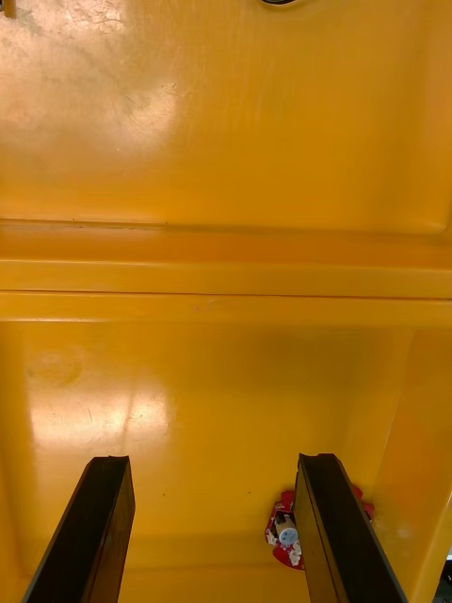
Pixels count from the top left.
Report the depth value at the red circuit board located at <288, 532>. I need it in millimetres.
Close to 290 millimetres.
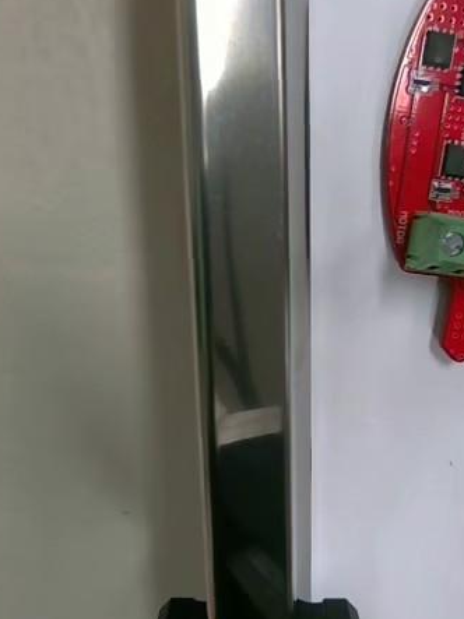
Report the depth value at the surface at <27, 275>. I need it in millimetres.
Close to 107 millimetres.
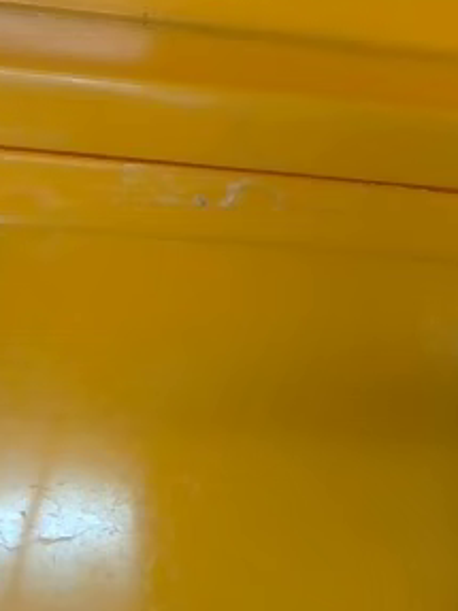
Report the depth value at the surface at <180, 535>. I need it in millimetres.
Close to 270 millimetres.
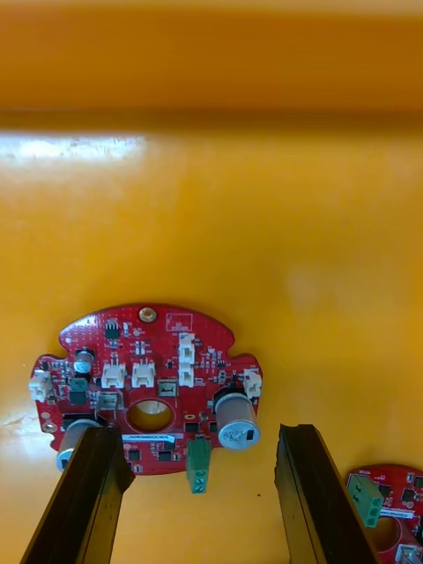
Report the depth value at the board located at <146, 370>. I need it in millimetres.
Close to 131 millimetres.
